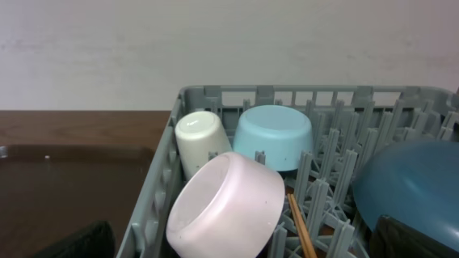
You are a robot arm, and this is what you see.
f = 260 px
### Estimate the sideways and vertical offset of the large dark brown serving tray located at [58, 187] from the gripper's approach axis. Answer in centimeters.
25.8 cm to the left, 13.8 cm down.

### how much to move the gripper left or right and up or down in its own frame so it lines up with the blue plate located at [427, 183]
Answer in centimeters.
15.9 cm to the right, 5.0 cm down.

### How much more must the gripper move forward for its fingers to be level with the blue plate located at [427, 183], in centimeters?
11.6 cm.

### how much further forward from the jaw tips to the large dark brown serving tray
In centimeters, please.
23.8 cm.

